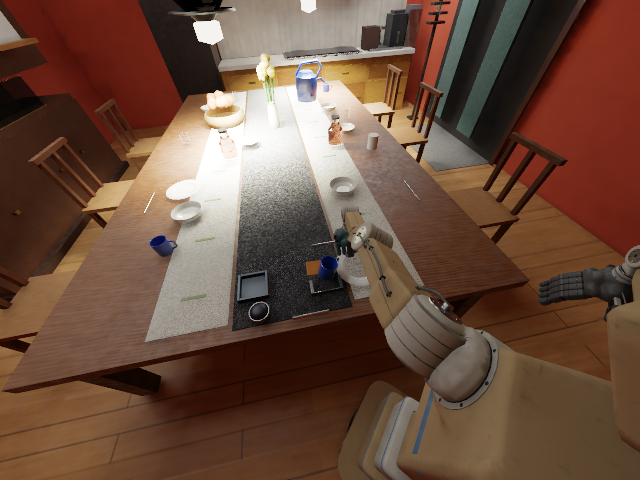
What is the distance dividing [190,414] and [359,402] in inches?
42.40

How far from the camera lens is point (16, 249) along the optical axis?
6.698 ft

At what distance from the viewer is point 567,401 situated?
25.9 centimetres

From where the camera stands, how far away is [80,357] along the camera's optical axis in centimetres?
97.2

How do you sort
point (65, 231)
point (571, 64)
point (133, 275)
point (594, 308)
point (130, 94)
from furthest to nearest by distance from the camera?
1. point (130, 94)
2. point (65, 231)
3. point (571, 64)
4. point (594, 308)
5. point (133, 275)

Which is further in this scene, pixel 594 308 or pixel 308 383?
pixel 594 308

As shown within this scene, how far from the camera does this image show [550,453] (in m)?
0.231

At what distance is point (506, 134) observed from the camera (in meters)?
2.892

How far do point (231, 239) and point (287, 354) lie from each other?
0.930 metres

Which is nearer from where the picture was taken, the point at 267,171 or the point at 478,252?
the point at 478,252

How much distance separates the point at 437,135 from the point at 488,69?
1118 millimetres

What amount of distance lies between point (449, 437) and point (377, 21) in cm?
568.6

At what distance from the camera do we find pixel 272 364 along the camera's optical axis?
1613 millimetres

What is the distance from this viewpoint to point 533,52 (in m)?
2.465

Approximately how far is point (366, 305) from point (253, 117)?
2.620m

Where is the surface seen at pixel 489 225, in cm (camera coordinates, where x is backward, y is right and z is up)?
(-180.7, 135.1, 11.6)

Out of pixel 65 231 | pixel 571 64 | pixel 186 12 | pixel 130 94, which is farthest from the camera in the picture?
pixel 130 94

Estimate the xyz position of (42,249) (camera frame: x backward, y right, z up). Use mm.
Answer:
(-2249, -2753, -94)

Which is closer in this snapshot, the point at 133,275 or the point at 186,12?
the point at 133,275

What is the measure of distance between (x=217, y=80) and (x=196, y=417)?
4495 mm

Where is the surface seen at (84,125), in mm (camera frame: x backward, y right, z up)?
(-2986, -3103, 1509)

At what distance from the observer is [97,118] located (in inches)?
156.38

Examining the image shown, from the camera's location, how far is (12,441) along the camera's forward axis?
1.387 metres
